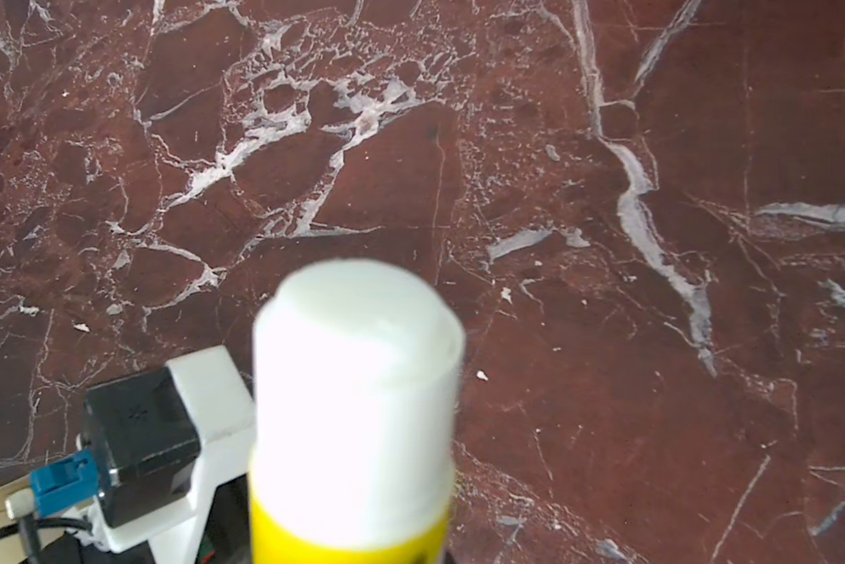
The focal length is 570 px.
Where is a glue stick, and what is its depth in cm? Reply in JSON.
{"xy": [360, 337], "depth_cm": 5.7}
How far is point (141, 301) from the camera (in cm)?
37.8
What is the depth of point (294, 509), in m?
0.062
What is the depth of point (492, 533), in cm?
26.6
